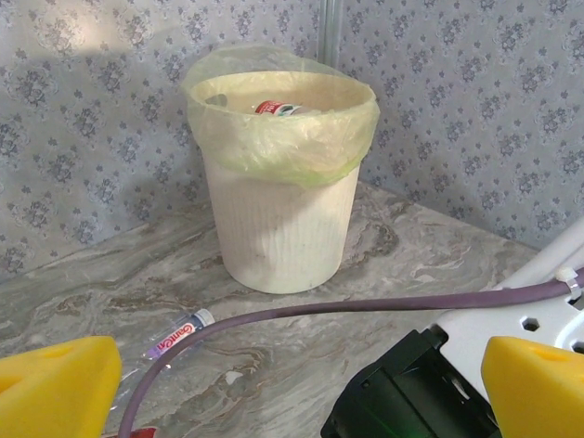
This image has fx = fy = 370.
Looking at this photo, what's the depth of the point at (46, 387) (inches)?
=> Estimated at 2.7 inches.
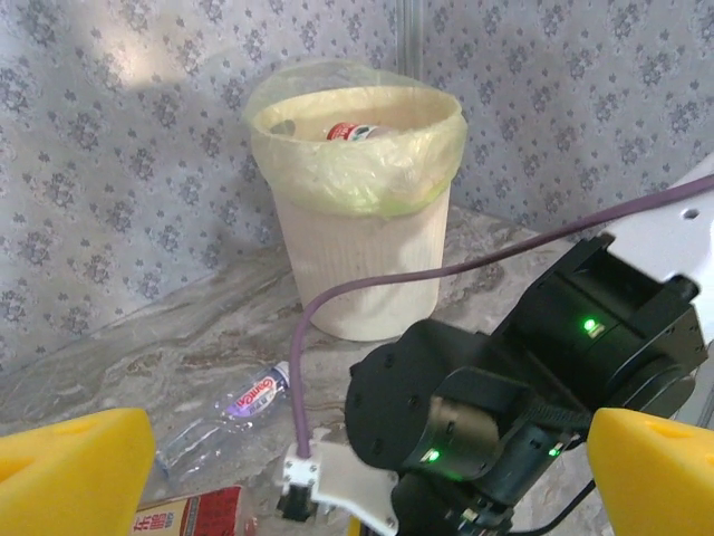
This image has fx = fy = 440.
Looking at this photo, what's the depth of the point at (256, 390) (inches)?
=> Estimated at 19.8 inches.
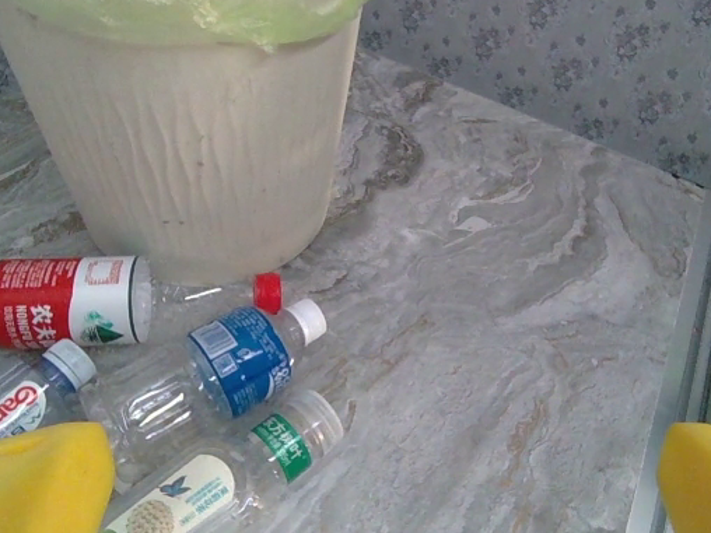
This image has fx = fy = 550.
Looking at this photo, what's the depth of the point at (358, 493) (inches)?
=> Estimated at 14.2 inches.
